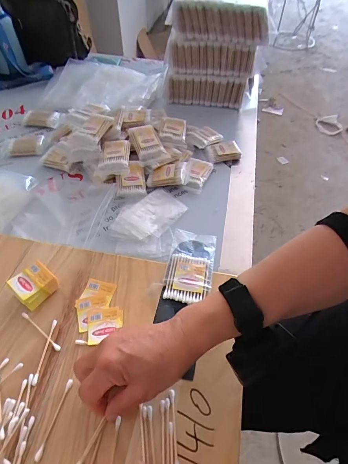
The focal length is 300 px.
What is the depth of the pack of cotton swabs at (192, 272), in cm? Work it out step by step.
Edge pixels: (197, 234), (183, 303)
Physical span ≈ 10.0 cm
Span in pixels = √((197 - 183)² + (303 - 234)²) = 70 px
Distance = focal length × physical span / span in pixels = 300 × 10.0 / 70 = 42.9 cm
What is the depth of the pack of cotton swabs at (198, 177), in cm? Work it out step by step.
Edge pixels: (202, 160), (193, 191)
Physical span ≈ 6.7 cm
Span in pixels = √((202 - 193)² + (191 - 160)²) = 32 px
Distance = focal length × physical span / span in pixels = 300 × 6.7 / 32 = 62.8 cm
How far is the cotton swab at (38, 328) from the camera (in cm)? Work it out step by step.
Edge pixels: (22, 313), (59, 351)
Physical span ≈ 6.4 cm
Span in pixels = √((59 - 22)² + (351 - 313)²) = 53 px
Distance = focal length × physical span / span in pixels = 300 × 6.4 / 53 = 36.2 cm
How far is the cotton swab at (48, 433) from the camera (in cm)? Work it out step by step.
Edge pixels: (71, 379), (35, 462)
Physical span ≈ 9.2 cm
Span in pixels = √((71 - 35)² + (462 - 379)²) = 90 px
Distance = focal length × physical span / span in pixels = 300 × 9.2 / 90 = 30.7 cm
